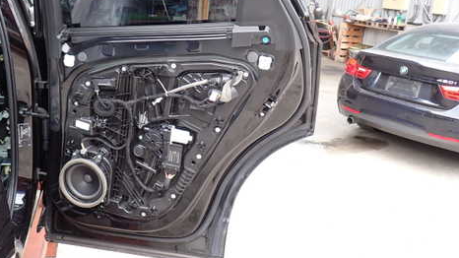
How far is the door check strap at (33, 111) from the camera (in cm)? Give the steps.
Edge pixels: (18, 109), (48, 114)
Physical size ≈ 10.6 cm
Size in the image = √((48 - 18)² + (114 - 109)²) = 30 px
Focal length ≈ 480 px
Depth = focal length · physical size / size in the image = 480 · 10.6 / 30 = 169.6 cm
